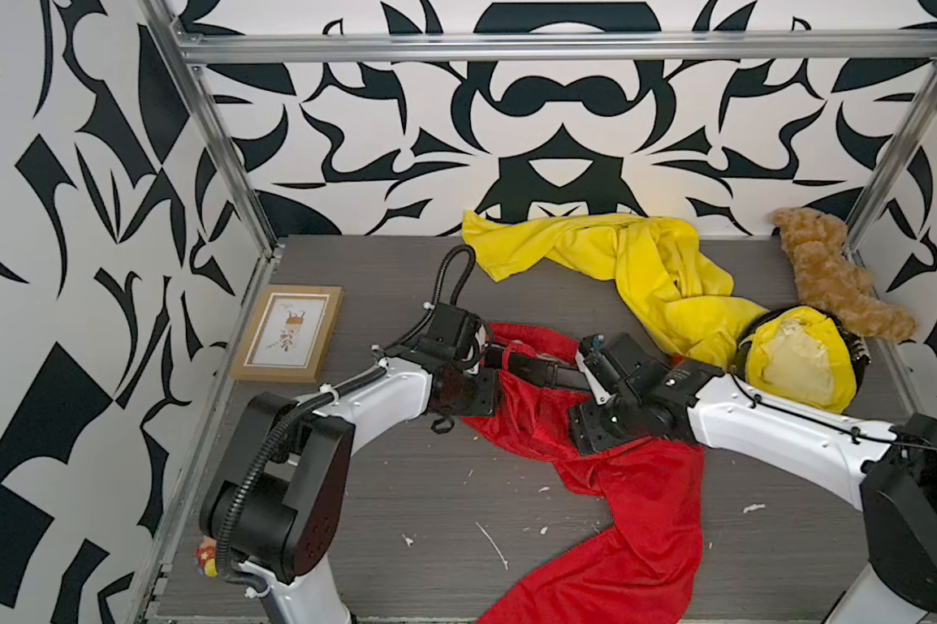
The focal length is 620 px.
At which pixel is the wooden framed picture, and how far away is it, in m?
(291, 332), 1.066 m
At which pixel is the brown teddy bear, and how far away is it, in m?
(827, 276), 1.069 m
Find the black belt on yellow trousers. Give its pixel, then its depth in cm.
(859, 354), 102.7 cm
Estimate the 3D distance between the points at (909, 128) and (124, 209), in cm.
123.2
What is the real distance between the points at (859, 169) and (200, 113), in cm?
116.0
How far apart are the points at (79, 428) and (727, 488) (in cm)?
86.9
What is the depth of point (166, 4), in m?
0.893
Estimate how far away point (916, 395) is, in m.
1.072
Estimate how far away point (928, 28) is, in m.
0.942
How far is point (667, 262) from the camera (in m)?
1.134
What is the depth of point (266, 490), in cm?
49.9
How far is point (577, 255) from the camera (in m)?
1.135
